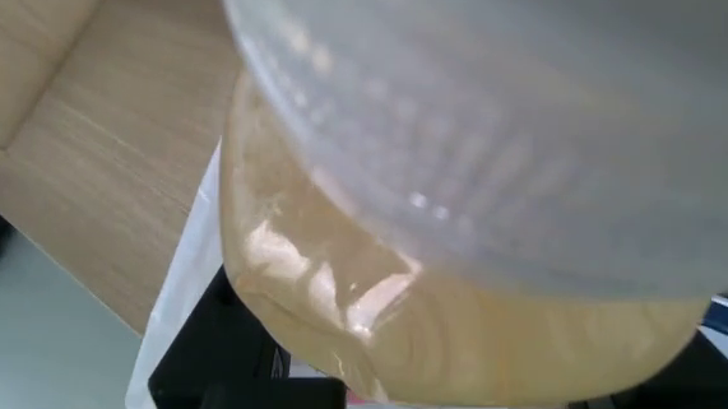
the surface at (26, 328) distance from viewpoint: 1342 millimetres
the surface at (96, 405) distance from viewpoint: 1199 millimetres
the surface at (103, 358) distance from viewpoint: 1236 millimetres
the surface at (111, 60) distance from viewpoint: 476 millimetres
the surface at (172, 222) distance from viewpoint: 372 millimetres
the surface at (174, 91) distance from viewpoint: 427 millimetres
